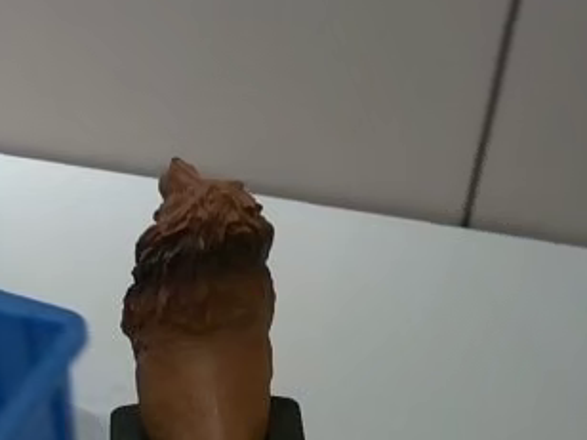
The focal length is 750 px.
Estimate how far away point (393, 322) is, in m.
0.434
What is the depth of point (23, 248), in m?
0.497
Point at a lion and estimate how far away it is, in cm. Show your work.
Location: (201, 351)
Endpoints: (136, 369), (271, 373)
Size in pixels = sqrt((271 - 136)^2 + (373 - 369)^2) = 135 px
Actual size ≈ 2.9 cm
Distance from the camera = focal length * actual size / size in pixels = 750 * 2.9 / 135 = 16.1 cm
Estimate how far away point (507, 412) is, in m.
0.376
